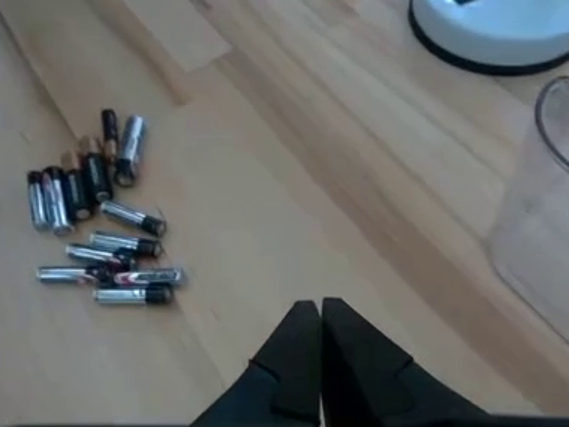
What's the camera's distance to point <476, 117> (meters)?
0.32 meters
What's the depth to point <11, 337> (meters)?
0.27 meters
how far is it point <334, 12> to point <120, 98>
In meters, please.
0.18 meters
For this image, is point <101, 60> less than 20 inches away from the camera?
yes
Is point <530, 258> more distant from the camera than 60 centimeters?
no
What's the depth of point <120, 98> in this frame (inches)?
14 inches
